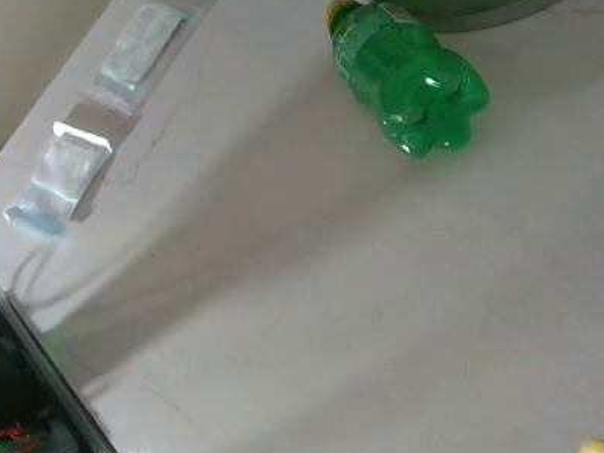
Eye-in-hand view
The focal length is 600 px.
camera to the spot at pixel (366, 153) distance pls Close to 16.4 inches.
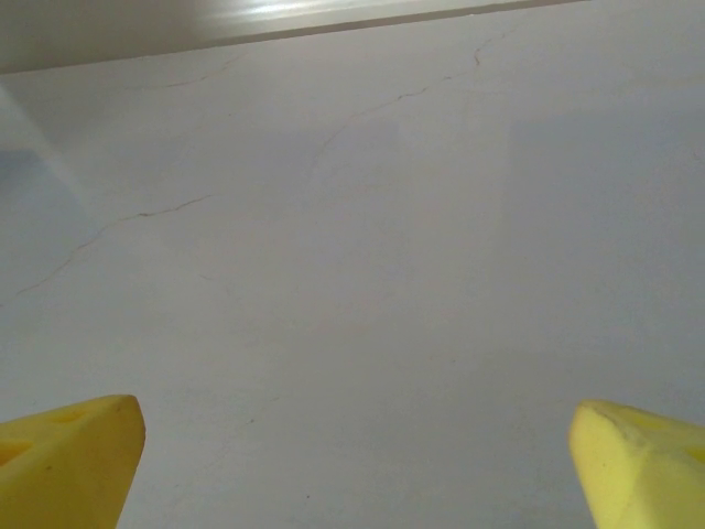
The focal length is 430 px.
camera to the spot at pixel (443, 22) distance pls Close to 14.2 inches.
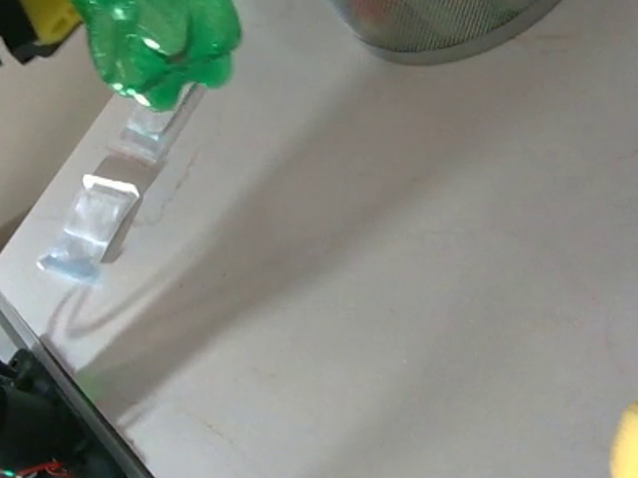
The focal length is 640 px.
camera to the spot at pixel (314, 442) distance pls Close to 16.3 inches.
